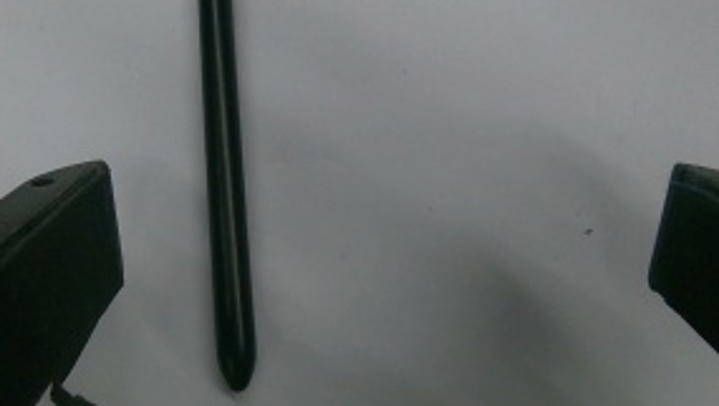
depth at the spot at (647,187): 5 inches
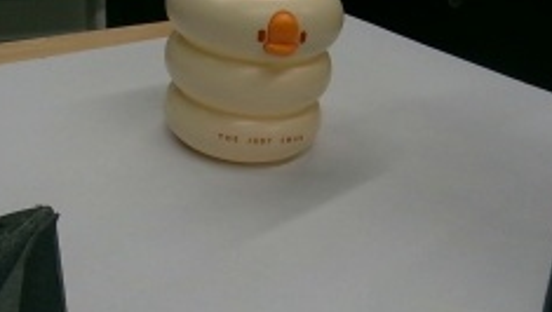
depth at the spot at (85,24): 67 inches
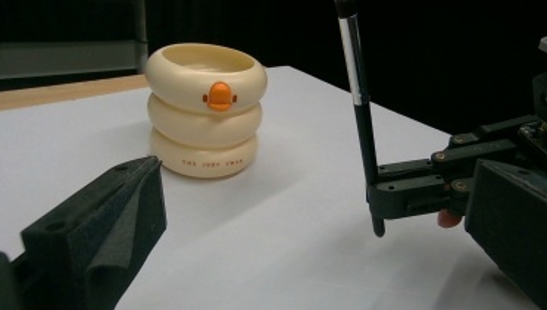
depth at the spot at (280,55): 44 inches
